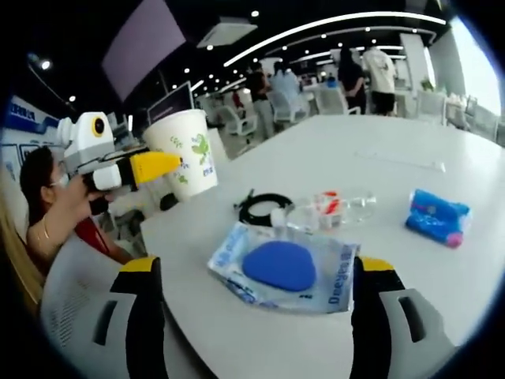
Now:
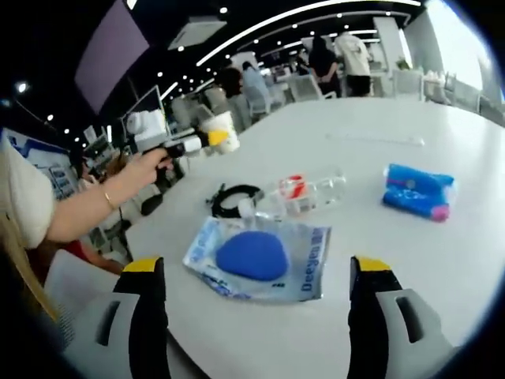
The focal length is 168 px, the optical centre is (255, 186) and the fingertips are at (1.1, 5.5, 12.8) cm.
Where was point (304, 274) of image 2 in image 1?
[332, 287]
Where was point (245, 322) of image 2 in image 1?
[269, 330]
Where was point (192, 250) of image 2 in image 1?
[219, 254]
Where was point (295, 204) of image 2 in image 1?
[328, 219]
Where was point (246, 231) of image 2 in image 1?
[276, 241]
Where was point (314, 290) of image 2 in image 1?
[341, 304]
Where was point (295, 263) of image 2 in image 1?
[324, 276]
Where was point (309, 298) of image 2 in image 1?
[336, 310]
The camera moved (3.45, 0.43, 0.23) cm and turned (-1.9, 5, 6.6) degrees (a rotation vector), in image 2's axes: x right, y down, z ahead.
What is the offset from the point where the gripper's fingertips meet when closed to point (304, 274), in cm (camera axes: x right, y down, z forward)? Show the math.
Same point in image 1: (332, 287)
Lens distortion: too large to triangulate
Estimated depth ≈ 16.6 cm
Right of the camera ≈ 5.5 cm
Down from the camera ≈ 10.0 cm
Offset = (right, down, depth) - fingertips = (5.5, 10.0, 16.6) - (1.1, 5.5, 12.8) = (4.4, 4.5, 3.8) cm
Would the fingertips close on that exact spot? no
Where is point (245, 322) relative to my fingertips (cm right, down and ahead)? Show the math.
Same point in image 1: (269, 330)
Lens distortion: too large to triangulate
Estimated depth ≈ 14.7 cm
Right of the camera ≈ -1.2 cm
Down from the camera ≈ 15.8 cm
Offset = (right, down, depth) - fingertips = (-1.2, 15.8, 14.7) - (1.1, 5.5, 12.8) = (-2.3, 10.3, 1.9) cm
Would the fingertips close on that exact spot? no
